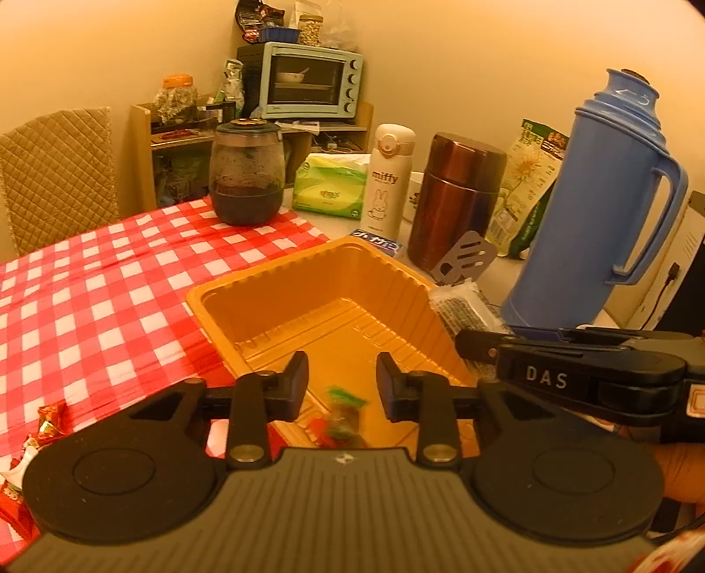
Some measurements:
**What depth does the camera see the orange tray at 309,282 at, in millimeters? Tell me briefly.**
The range from the camera to the orange tray at 309,282 is 353 millimeters.

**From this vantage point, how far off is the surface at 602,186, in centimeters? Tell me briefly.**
From where the picture was taken, the surface at 602,186 is about 24.4 centimeters away.

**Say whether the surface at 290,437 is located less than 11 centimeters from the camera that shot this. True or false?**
False

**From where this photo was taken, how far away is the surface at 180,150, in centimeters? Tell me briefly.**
The surface at 180,150 appears at a camera distance of 115.9 centimeters.

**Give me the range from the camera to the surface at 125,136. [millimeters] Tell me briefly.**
The distance from the camera to the surface at 125,136 is 966 millimeters.

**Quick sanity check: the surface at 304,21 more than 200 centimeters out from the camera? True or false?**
False

